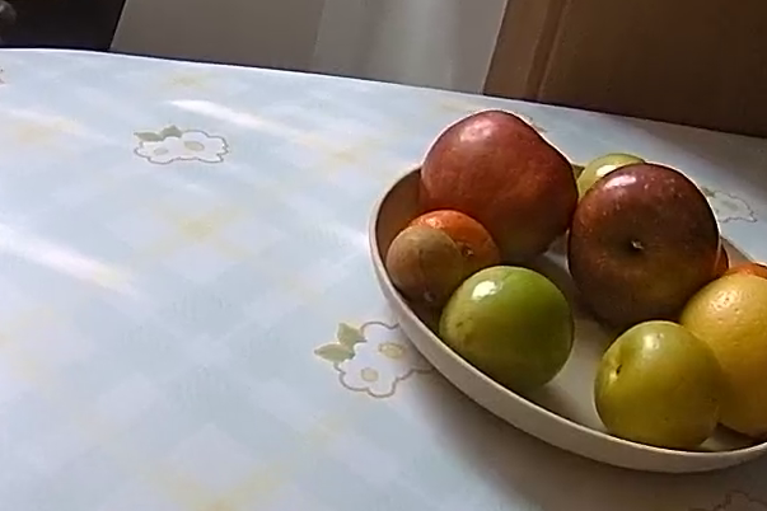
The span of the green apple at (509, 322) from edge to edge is 1.8 inches.
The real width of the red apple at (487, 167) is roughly 2.5 inches.
